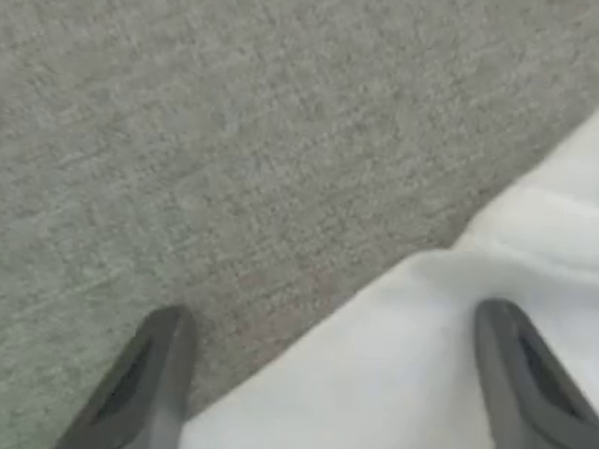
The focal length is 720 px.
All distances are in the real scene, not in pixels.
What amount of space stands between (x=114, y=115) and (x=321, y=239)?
3.3 cm

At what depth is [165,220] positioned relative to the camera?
95 millimetres

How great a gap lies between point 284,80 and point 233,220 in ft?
0.067

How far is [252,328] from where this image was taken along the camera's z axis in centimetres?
9.3

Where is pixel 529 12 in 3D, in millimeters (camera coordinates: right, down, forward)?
(32, -29, 99)

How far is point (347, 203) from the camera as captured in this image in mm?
95

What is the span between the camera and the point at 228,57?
3.91 inches

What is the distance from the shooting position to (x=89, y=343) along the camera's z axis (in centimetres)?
9.3

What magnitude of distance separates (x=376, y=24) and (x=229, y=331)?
4.6cm

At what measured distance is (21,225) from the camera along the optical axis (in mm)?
96

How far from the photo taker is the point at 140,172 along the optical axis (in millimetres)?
97

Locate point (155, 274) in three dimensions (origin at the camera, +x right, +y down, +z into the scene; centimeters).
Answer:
(-1.9, 0.7, 9.4)

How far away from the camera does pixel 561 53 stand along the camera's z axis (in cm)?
9.8

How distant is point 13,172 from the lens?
0.098m

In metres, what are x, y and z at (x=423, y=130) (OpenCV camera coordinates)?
(0.017, -0.013, 0.097)
